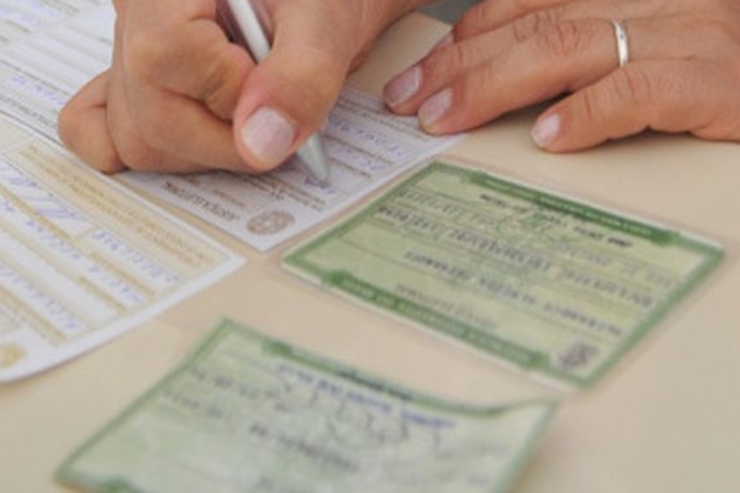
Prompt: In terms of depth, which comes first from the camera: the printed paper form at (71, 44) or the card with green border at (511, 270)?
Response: card with green border

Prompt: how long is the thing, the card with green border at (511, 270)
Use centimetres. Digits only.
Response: 9.9

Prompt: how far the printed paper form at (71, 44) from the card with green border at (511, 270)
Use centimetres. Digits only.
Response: 20.6

